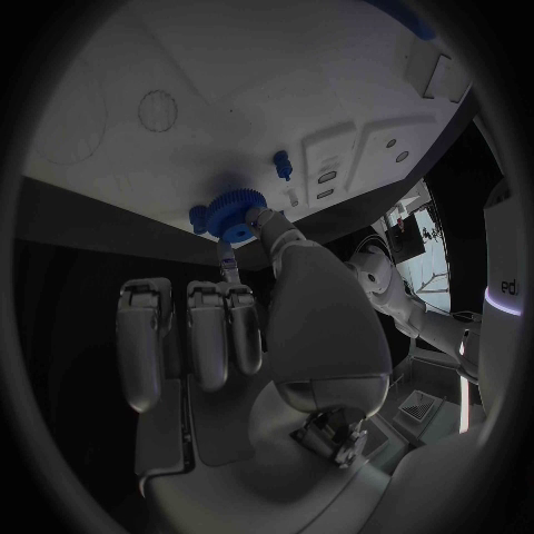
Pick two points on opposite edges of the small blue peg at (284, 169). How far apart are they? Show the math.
True size ≈ 2.2 cm
Opposite edges: (278, 152), (288, 180)
Size in the image = sqrt((288 - 278)^2 + (180 - 152)^2) = 30 px
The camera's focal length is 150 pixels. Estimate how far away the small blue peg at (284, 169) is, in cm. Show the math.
Depth = focal length * true size / size in the image = 150 * 2.2 / 30 = 11.0 cm
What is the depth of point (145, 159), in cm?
7.5
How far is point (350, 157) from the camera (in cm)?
13.3
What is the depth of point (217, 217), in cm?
12.8
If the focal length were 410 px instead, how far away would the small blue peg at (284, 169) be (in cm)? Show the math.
Depth = focal length * true size / size in the image = 410 * 2.2 / 30 = 30.1 cm
